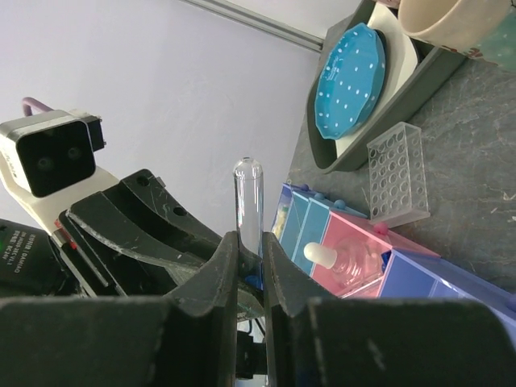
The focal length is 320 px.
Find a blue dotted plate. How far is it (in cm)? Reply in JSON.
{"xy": [351, 76], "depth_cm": 55.2}
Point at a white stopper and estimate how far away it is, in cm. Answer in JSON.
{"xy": [323, 255], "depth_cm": 44.2}
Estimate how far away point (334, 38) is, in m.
0.776
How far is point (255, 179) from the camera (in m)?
0.125
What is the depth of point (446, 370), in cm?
3.0
